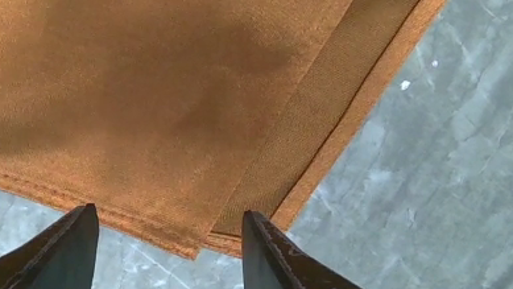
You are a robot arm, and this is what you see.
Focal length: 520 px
What's the along-axis gap between the gripper tips and the cloth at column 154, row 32?
0.049 metres.
How far laterally do the gripper fingers have to travel to be aligned with the cloth?
0.005 metres to the left.
